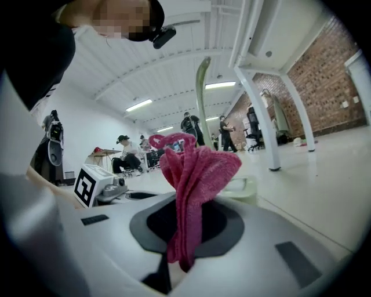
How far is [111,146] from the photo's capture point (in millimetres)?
2925

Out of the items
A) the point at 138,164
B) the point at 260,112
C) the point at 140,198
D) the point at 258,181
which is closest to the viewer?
the point at 140,198

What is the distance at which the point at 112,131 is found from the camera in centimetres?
308.1

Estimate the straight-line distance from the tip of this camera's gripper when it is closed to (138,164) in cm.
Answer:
212.8

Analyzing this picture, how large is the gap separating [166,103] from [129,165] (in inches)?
133.58

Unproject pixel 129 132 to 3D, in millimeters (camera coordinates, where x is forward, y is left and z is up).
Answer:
(4150, 3063, 835)

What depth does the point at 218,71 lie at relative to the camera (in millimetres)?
2448

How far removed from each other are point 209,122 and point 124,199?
6238 mm

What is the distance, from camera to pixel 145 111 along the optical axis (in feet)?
13.642

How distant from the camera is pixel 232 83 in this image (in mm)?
2628

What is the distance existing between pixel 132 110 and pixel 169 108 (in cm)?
192.3

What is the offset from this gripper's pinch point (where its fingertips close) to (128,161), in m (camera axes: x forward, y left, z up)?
(1.676, 1.337, -0.239)

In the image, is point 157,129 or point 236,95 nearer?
point 236,95

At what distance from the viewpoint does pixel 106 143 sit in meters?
2.690

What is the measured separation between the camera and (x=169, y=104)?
417.0 centimetres

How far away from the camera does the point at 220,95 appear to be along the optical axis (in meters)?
3.925

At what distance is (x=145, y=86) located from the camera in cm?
265.9

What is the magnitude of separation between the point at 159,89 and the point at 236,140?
482.8 centimetres

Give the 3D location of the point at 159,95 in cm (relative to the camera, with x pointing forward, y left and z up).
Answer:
(333.1, 117.3, 228.6)

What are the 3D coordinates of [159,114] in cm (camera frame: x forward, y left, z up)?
(479.3, 159.6, 202.9)

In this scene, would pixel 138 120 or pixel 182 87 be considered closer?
pixel 182 87

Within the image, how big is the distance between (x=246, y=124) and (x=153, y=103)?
425.4 cm

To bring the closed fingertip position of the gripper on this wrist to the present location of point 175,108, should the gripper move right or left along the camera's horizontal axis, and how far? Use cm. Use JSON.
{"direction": "left", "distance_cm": 63.9}

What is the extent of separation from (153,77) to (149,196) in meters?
3.491

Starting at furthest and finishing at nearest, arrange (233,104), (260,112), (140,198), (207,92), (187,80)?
1. (233,104)
2. (207,92)
3. (187,80)
4. (260,112)
5. (140,198)

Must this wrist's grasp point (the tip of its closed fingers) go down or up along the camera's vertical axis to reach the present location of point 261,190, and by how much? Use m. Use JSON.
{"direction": "down", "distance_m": 0.095}

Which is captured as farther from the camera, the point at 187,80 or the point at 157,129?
the point at 157,129
